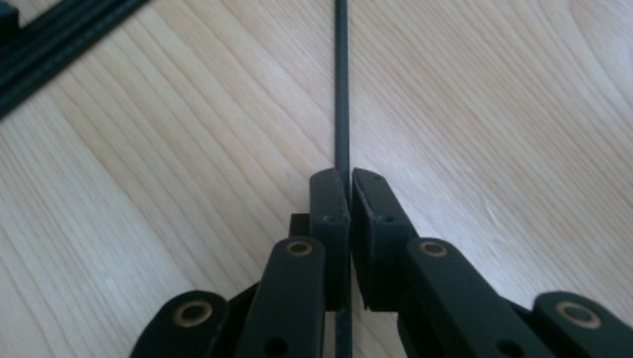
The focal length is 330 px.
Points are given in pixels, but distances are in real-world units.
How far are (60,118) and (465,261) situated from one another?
0.14m

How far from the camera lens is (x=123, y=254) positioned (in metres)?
0.11

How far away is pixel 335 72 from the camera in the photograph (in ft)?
0.40

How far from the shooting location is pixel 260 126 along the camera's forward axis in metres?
0.12

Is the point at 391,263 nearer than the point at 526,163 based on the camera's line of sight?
Yes

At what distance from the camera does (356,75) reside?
0.401 feet

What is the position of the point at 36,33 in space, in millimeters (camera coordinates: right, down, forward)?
(-109, -56, 125)

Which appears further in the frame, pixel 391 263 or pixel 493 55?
pixel 493 55

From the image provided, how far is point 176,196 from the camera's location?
115 millimetres

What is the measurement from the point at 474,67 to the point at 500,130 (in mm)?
26

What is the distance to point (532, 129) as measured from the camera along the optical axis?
0.380 ft

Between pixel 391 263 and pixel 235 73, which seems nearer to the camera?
pixel 391 263

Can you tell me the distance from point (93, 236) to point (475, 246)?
13.2 centimetres

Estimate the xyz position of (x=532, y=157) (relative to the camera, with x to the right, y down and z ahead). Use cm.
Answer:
(7.6, -0.7, 11.4)

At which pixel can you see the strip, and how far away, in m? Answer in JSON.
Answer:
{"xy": [342, 90], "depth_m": 0.120}

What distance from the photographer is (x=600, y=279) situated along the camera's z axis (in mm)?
105

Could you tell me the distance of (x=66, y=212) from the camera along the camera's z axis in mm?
115

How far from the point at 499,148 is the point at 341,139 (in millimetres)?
56
